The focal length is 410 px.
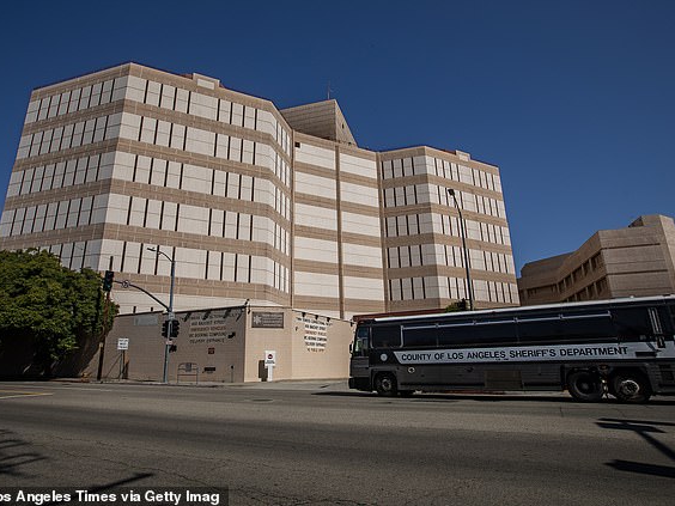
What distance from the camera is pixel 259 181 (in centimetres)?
4371

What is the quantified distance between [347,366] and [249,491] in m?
33.9

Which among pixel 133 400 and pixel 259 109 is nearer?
pixel 133 400

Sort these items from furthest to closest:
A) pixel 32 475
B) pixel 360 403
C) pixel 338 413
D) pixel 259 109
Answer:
pixel 259 109, pixel 360 403, pixel 338 413, pixel 32 475

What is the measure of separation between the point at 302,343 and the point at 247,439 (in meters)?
25.3

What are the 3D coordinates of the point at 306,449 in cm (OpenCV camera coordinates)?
(-47, 303, 637)

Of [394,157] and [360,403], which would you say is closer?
[360,403]

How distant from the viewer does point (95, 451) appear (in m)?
6.35

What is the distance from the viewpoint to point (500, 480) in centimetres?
464

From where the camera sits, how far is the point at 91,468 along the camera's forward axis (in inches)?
213

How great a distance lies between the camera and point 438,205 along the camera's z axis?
51.5m

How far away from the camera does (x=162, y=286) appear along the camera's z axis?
37.3 metres

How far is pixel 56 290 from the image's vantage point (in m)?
30.4

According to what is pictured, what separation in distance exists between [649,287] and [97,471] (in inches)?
2154

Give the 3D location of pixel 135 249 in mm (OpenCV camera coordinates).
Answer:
(-18029, -320, 37257)

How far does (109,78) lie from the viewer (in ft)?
141

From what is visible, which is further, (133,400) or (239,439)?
(133,400)

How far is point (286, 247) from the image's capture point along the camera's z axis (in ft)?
150

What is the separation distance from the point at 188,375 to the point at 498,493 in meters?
29.2

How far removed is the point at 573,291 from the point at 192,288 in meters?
53.4

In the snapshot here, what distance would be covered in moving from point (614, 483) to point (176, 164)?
141 ft

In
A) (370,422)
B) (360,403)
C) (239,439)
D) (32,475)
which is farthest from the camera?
(360,403)

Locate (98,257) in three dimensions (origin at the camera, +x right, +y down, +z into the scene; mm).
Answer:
(-20462, 412, 35776)
